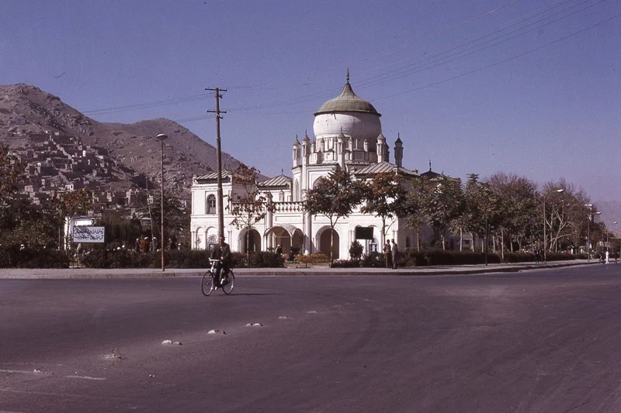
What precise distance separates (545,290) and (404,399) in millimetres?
17161

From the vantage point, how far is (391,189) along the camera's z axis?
48.2 metres

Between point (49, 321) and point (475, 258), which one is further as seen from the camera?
point (475, 258)

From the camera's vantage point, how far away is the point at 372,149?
7194 centimetres

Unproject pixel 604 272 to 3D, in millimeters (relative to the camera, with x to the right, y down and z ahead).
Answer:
(15091, 3389, 41375)

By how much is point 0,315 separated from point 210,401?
9.29 metres

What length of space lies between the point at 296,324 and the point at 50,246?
2796cm

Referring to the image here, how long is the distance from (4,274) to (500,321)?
2374 cm

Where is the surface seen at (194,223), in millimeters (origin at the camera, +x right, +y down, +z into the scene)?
(-10355, 1524, 71875)

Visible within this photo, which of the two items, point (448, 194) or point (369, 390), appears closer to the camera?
point (369, 390)

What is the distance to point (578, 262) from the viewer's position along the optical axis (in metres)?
71.3

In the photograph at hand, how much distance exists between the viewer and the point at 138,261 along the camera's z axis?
37719mm

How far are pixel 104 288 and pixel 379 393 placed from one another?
17305mm

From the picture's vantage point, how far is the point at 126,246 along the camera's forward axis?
40094 millimetres

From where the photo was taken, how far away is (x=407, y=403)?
7281 millimetres

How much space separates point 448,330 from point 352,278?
1890 cm

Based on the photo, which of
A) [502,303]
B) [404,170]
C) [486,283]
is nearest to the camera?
[502,303]

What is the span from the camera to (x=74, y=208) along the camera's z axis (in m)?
56.9

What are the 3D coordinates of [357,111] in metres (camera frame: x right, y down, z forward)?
(4.16, -8.46, 71.38)

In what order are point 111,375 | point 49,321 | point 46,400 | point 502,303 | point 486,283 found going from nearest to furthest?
point 46,400, point 111,375, point 49,321, point 502,303, point 486,283

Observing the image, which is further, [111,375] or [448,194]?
[448,194]

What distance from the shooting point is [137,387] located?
807 cm

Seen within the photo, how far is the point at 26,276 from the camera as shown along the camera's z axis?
3153cm
